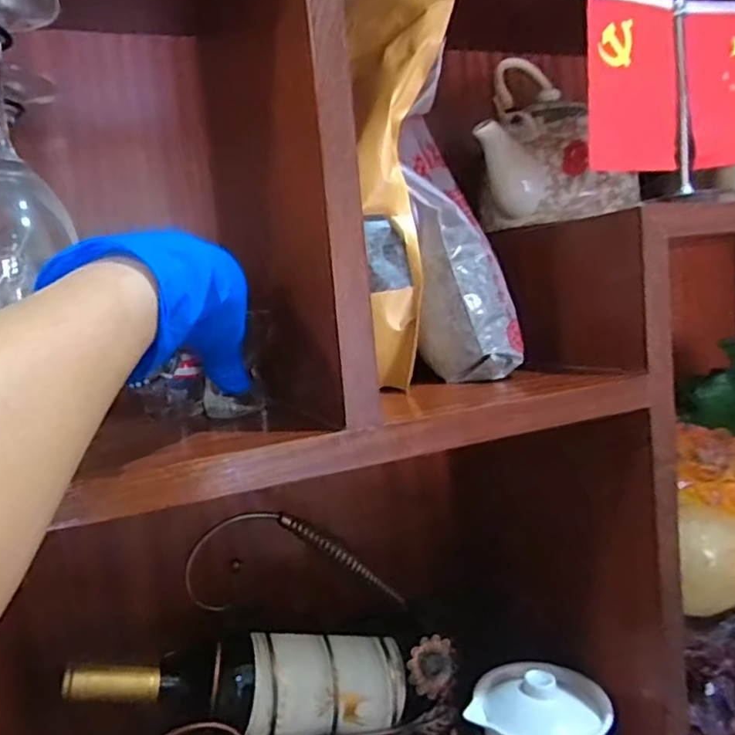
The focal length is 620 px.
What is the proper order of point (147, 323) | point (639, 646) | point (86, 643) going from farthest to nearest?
point (86, 643) > point (639, 646) > point (147, 323)

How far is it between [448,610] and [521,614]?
0.07 metres

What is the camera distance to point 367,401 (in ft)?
1.02

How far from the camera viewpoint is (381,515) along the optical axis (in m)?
0.59

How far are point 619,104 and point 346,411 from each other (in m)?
0.27

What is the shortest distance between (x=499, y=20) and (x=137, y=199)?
0.38 m

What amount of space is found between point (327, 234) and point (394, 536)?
1.226 ft

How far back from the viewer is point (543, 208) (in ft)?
1.65

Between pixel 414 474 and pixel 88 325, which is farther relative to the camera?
pixel 414 474

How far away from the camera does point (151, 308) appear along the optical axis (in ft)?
0.71

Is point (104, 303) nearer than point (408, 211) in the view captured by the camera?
Yes

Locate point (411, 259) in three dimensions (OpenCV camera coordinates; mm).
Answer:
(26, -68, 391)

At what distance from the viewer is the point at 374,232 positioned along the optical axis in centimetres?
39.4

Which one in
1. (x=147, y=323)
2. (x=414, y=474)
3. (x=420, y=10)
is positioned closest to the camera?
(x=147, y=323)

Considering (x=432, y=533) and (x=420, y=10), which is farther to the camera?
(x=432, y=533)

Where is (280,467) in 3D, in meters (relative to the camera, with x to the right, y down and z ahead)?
(-0.043, 0.048, 0.296)

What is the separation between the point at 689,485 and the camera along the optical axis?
1.655 ft

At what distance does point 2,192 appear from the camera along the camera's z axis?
0.915ft

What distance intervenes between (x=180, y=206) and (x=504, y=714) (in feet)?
1.47

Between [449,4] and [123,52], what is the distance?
10.10 inches

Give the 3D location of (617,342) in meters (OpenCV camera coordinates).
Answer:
(0.156, -0.016, 0.408)

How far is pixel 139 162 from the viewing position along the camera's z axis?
474 millimetres

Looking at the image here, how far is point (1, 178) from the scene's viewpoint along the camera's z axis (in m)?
0.28
